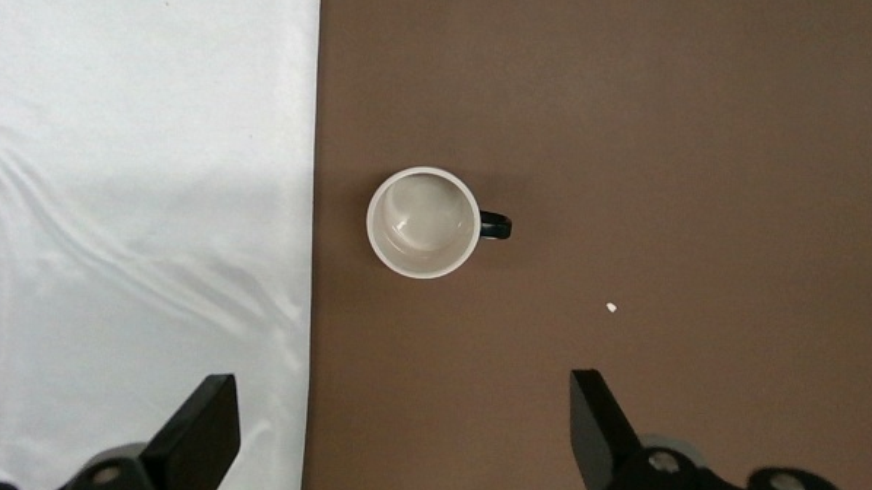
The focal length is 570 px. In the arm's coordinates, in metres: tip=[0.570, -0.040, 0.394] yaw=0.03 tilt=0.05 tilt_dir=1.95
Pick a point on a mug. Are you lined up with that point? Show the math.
Mug: pixel (427, 222)
Where the gripper would land: (434, 207)
Gap right in the image: about -0.007 m
Gap up in the image: about -0.015 m
Image right, in the arm's axes = (cos(yaw), sin(yaw)) = (cos(0.03), sin(0.03)) = (1.000, 0.030)
Image up, in the arm's axes = (-sin(yaw), cos(yaw)) = (-0.030, 1.000)
Move = gap right * image right + gap up * image up = -0.007 * (1.000, 0.030) + (-0.015) * (-0.030, 1.000) = (-0.007, -0.015) m
Goal = tip + move = (0.570, -0.040) + (-0.007, -0.015) = (0.563, -0.055) m
Length of the move = sqrt((-0.007)^2 + (-0.015)^2) = 0.017 m
Lined up (within 0.02 m)? 0.017 < 0.02, so yes
